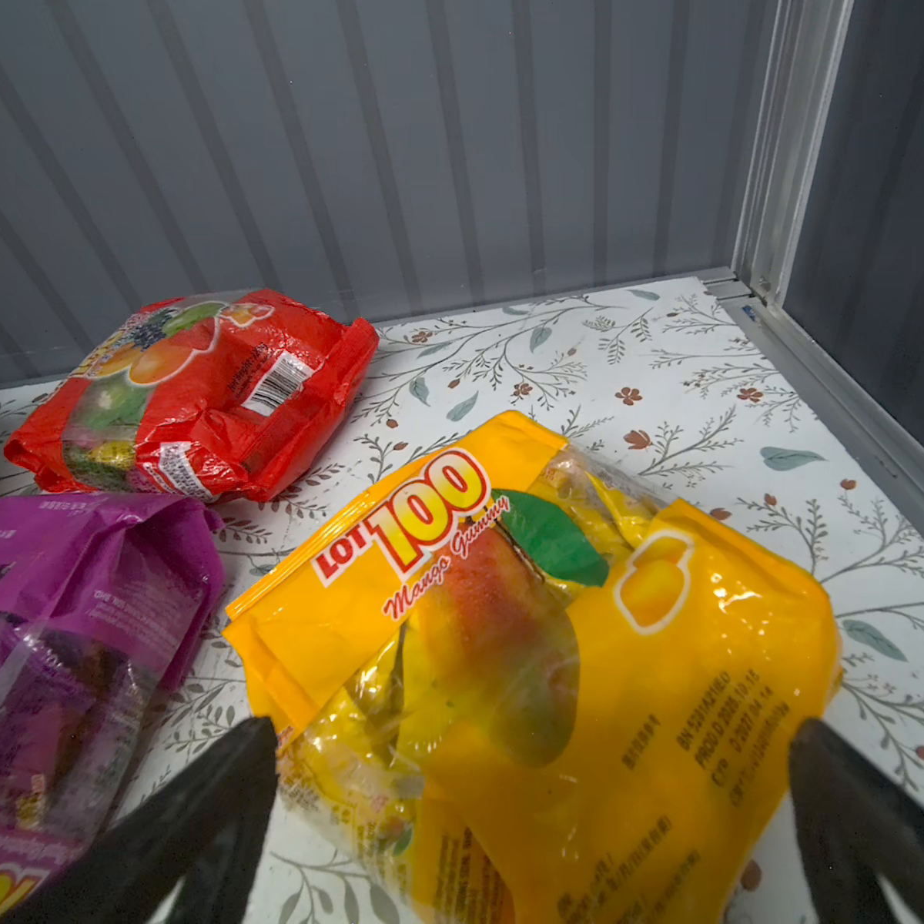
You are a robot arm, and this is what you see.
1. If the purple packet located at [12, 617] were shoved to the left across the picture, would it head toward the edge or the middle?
the edge
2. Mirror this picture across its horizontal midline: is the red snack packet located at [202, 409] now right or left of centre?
left
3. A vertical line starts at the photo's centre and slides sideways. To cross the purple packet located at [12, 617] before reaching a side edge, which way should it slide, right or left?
left
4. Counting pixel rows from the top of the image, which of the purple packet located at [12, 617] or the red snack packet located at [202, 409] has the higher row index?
the purple packet
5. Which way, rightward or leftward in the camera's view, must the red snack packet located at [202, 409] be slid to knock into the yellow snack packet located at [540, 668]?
rightward
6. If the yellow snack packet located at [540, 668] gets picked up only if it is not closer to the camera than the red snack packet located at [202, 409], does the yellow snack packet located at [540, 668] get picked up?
no
